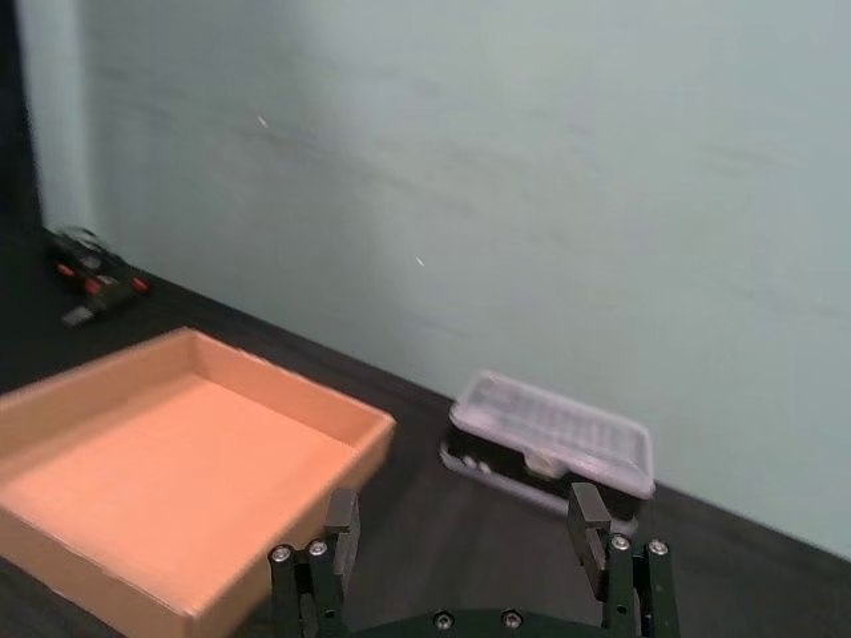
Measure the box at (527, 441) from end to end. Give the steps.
True size ~ 15.5 cm
Edges: (450, 414), (653, 487)
Apparent size = sqrt((653 - 450)**2 + (487 - 414)**2) = 216 px
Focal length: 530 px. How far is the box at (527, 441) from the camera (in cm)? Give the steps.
Depth = focal length * true size / apparent size = 530 * 15.5 / 216 = 38.0 cm
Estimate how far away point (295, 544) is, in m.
0.299
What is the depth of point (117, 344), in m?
0.475
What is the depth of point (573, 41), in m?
0.624
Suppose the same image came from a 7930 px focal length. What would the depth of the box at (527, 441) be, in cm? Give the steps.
Depth = focal length * true size / apparent size = 7930 * 15.5 / 216 = 569.1 cm
